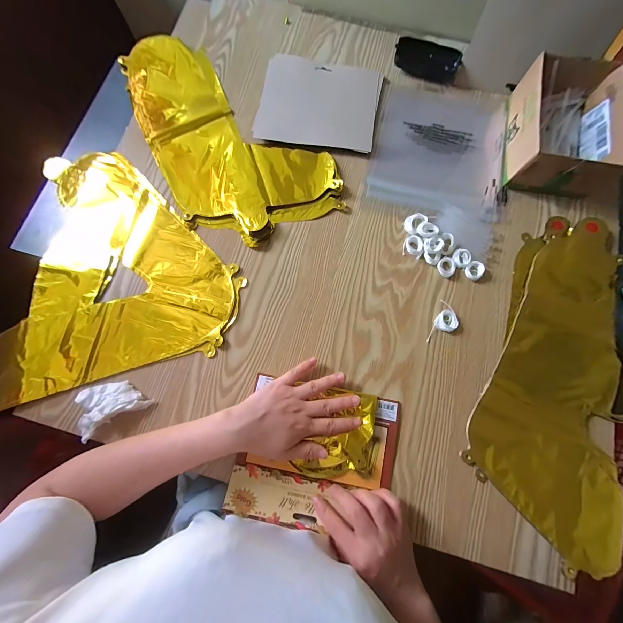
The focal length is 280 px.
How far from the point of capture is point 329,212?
0.433 meters

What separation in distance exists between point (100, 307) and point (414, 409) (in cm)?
46.4

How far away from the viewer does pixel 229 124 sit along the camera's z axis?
470mm

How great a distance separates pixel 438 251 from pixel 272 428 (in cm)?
33.4

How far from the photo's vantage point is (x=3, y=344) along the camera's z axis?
0.389 m

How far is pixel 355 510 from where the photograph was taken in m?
0.303

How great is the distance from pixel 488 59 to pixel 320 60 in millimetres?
290

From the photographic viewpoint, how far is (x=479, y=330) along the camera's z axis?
390 mm

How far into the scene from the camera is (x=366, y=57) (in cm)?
51.0

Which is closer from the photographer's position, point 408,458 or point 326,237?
point 408,458

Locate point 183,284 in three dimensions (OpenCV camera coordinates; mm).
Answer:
(-188, -40, 403)

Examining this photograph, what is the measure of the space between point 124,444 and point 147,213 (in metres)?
0.328

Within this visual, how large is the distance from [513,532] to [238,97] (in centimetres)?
76.0

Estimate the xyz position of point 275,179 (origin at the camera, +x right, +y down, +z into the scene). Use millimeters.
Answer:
(-57, -210, 438)

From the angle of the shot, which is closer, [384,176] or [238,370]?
[238,370]

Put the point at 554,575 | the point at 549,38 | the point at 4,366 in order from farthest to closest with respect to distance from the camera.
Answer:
1. the point at 549,38
2. the point at 4,366
3. the point at 554,575

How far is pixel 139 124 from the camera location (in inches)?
18.48

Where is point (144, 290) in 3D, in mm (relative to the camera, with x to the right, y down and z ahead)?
(-244, -31, 401)

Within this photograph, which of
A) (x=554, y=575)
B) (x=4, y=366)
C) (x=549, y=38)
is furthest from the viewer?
(x=549, y=38)

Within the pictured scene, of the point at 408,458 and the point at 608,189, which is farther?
the point at 608,189

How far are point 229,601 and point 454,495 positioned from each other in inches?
11.24

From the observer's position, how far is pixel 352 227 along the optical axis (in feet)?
1.400

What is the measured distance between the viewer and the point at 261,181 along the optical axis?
438mm
